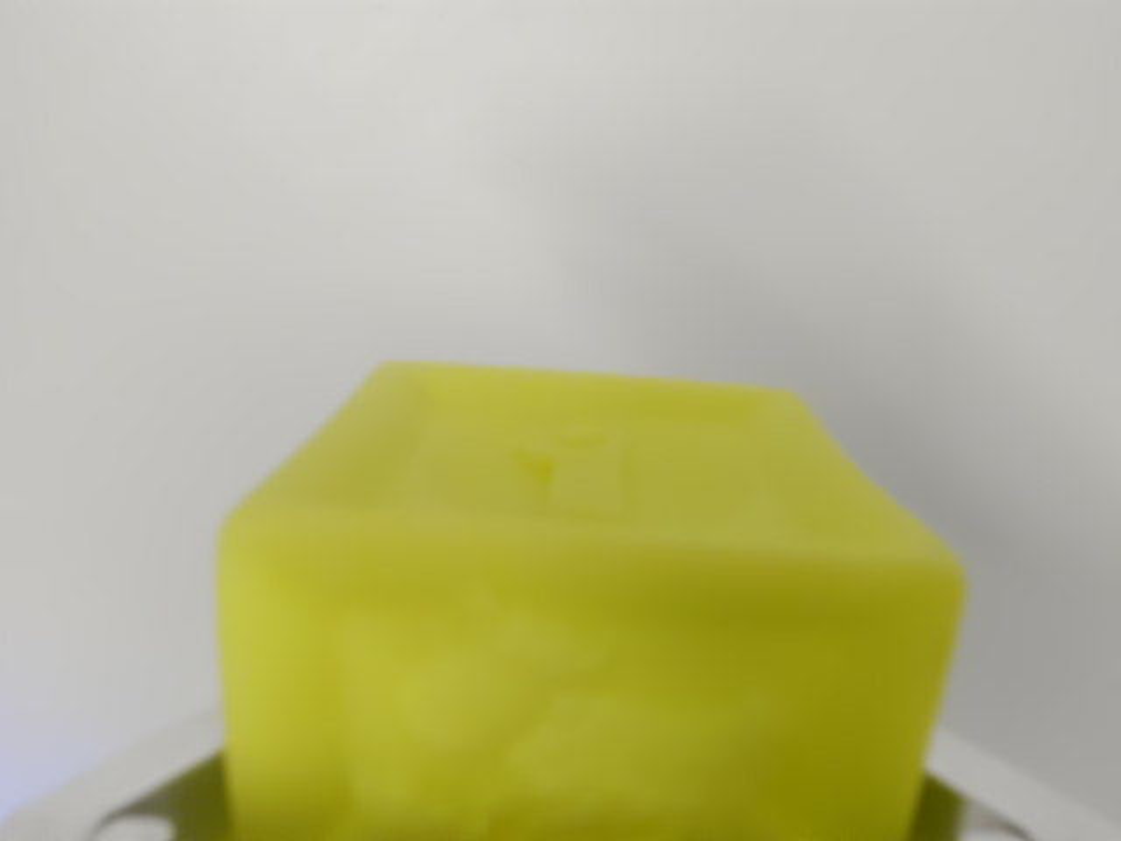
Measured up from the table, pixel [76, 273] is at 0cm.
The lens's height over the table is 34cm.
